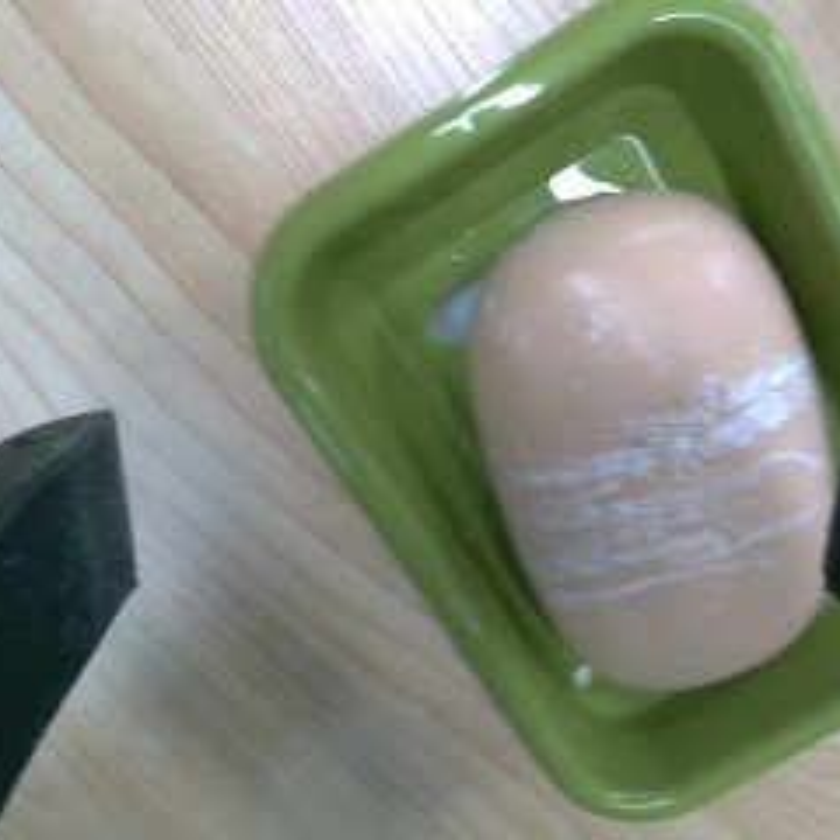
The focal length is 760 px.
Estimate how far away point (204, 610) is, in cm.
16.5
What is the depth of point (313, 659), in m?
0.168
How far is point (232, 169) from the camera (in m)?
0.143
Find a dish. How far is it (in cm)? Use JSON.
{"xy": [397, 456], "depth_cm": 12.7}
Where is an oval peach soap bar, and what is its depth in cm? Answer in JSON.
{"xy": [649, 435], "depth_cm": 11.8}
